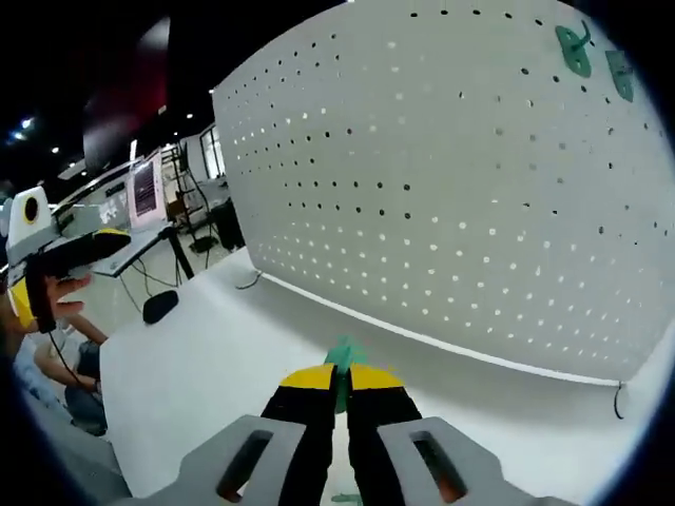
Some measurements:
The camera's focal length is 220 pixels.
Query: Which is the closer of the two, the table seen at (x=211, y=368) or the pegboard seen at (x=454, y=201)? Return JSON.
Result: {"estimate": "pegboard"}
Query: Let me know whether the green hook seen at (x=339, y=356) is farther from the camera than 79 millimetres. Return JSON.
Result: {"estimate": true}
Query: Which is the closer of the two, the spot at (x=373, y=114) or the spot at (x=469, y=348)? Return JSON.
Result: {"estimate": "spot at (x=373, y=114)"}
